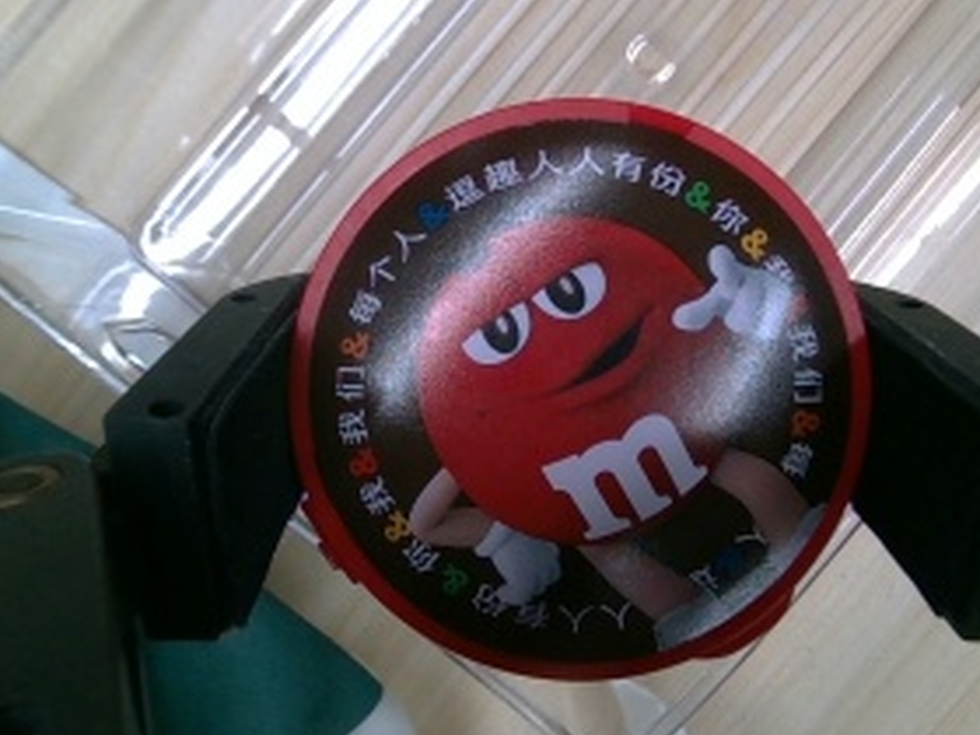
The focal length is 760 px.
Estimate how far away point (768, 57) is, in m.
0.205
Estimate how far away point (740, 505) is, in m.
0.074
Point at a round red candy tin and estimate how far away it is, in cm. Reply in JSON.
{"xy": [582, 355], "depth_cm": 7.2}
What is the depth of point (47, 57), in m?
0.199
